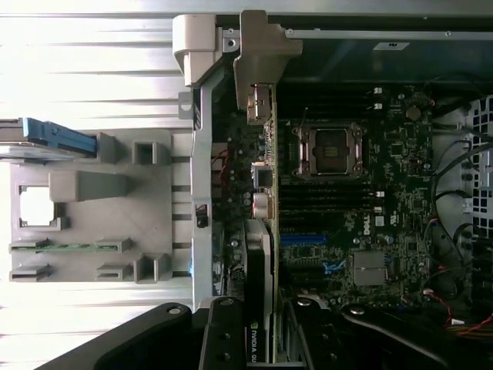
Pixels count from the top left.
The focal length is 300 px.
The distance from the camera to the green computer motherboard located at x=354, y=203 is 40.7 cm.
